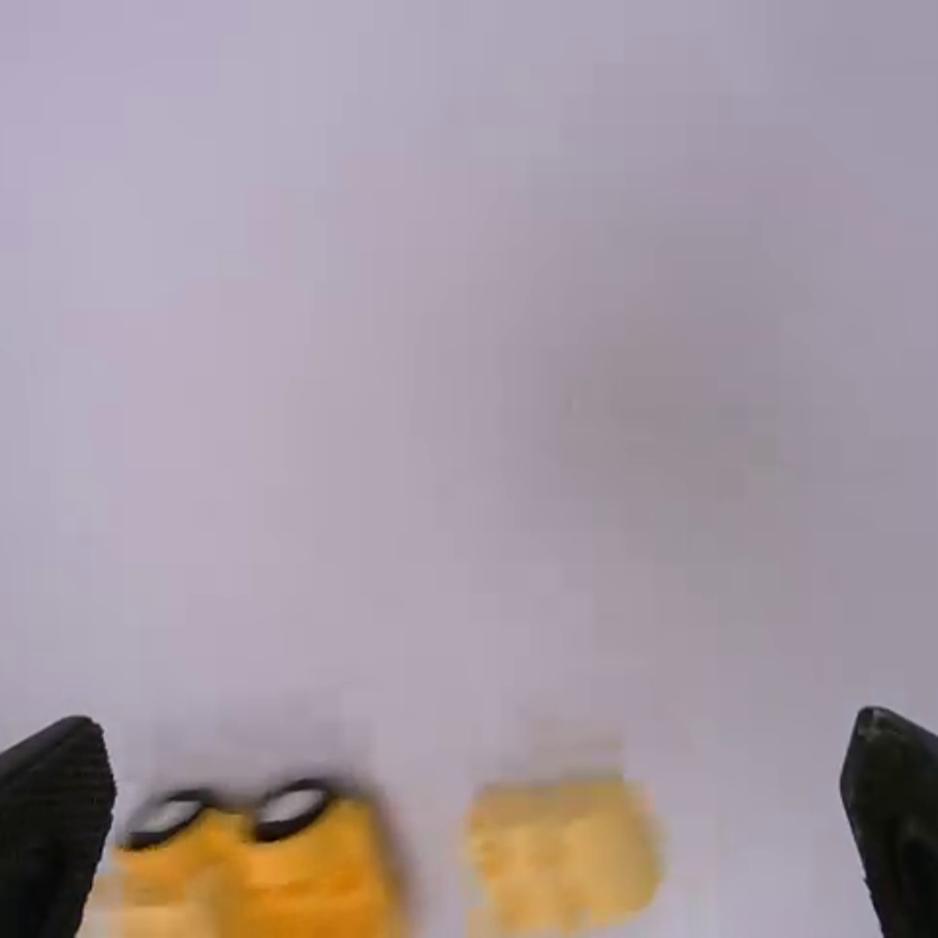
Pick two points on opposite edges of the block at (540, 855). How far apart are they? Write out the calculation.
Real size ≈ 5.4 cm
Endpoints: (468, 859), (659, 850)
Size in the image = √((659 - 468)² + (859 - 850)²) = 191 px
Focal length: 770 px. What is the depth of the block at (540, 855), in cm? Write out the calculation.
Depth = focal length · real size / size in the image = 770 · 5.4 / 191 = 21.8 cm
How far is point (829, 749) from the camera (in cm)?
19.6
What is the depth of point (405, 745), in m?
0.233
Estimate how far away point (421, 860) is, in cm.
24.1
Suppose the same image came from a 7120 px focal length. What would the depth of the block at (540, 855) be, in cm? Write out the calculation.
Depth = focal length · real size / size in the image = 7120 · 5.4 / 191 = 201.3 cm
